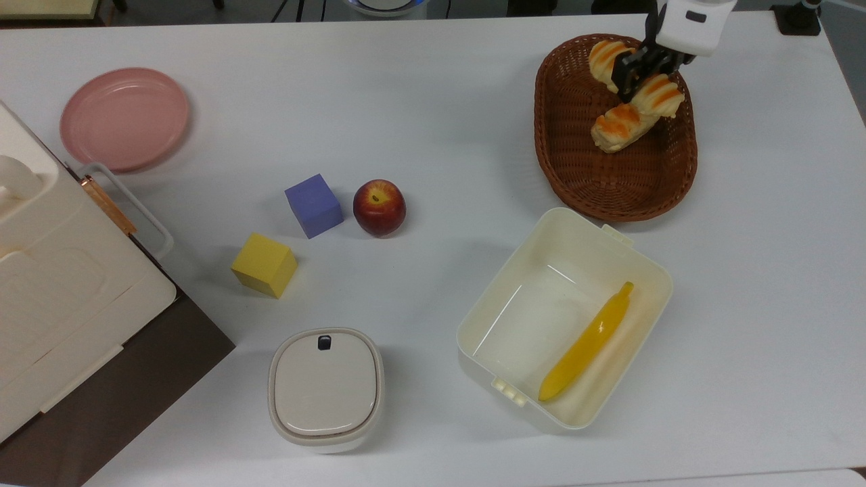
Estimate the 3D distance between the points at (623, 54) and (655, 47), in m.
0.04
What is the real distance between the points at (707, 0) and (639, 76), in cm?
15.8
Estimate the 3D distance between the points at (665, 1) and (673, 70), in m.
0.17
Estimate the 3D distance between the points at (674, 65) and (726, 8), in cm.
16.0
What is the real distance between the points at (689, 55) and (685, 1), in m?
0.18
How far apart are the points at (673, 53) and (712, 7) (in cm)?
13.6
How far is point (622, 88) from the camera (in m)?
0.80
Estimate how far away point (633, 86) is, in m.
0.81
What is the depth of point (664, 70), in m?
0.84
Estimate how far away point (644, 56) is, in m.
0.76
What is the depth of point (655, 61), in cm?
77.5
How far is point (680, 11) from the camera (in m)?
0.65
